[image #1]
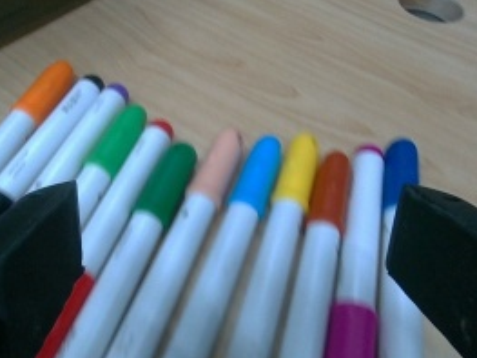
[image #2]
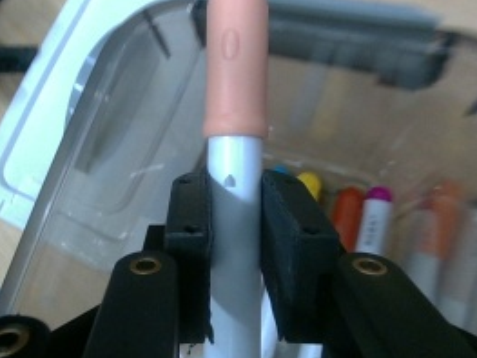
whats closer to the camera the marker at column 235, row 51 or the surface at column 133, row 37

Pretty sure it's the marker at column 235, row 51.

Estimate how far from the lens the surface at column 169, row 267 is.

About 2.8 inches.

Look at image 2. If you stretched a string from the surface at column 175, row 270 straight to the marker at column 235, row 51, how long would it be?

Around 2.3 inches, point to point.

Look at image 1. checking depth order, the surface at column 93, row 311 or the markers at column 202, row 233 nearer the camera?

The surface at column 93, row 311.

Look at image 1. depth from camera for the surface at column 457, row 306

3.0 inches or so.

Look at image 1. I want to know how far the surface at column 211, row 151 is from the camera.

Approximately 7.6 inches.

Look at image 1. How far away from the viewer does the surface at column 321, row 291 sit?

Looks like 6.2 inches.

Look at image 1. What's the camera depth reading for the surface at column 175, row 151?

The depth is 7.5 inches.

